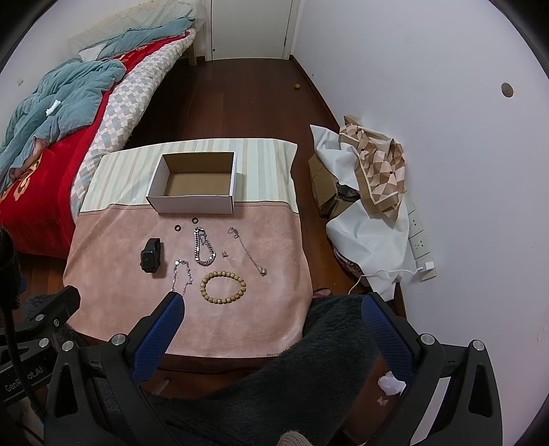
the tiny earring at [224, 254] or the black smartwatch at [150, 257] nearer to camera the black smartwatch
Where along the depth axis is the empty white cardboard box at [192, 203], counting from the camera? 401 millimetres
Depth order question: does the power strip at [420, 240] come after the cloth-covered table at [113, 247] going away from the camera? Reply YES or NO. YES
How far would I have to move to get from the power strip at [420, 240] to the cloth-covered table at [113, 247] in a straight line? 984 millimetres
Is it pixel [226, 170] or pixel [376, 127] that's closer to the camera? pixel [226, 170]
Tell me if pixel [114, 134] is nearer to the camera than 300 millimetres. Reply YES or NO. NO
